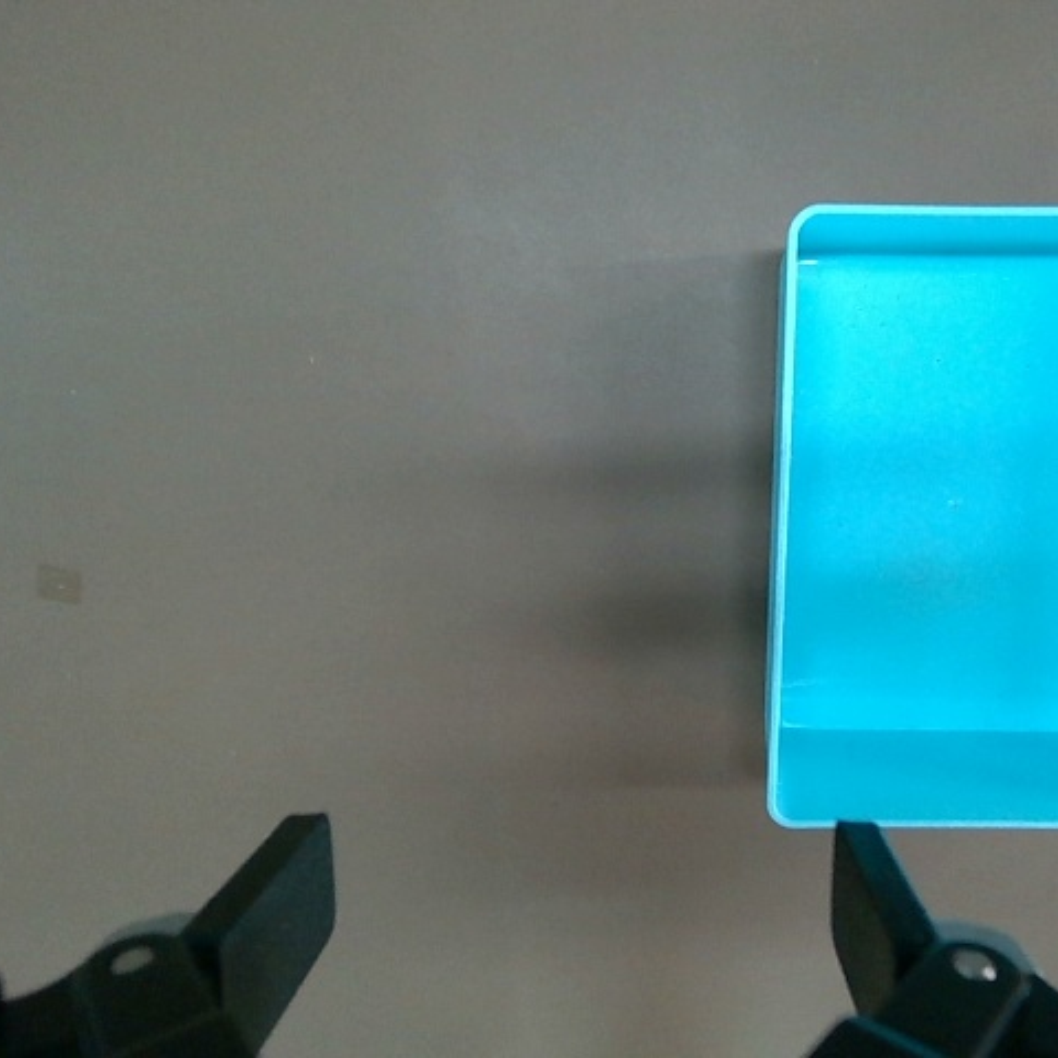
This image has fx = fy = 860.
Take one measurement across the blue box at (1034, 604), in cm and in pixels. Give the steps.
Real size ≈ 32.0 cm
Edge pixels: (1028, 826), (1047, 209)
Size in the image = sqrt((1047 - 1028)^2 + (826 - 209)^2) = 617 px
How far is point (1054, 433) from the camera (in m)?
0.51
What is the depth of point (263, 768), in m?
0.57
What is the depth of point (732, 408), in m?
0.51
